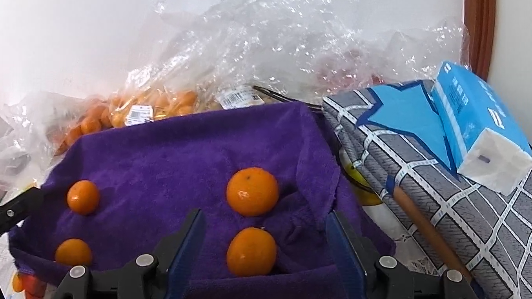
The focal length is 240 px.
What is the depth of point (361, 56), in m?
0.330
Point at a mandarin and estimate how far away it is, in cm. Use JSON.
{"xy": [252, 257], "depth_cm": 14.2}
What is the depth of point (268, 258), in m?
0.144
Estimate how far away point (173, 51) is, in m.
0.363
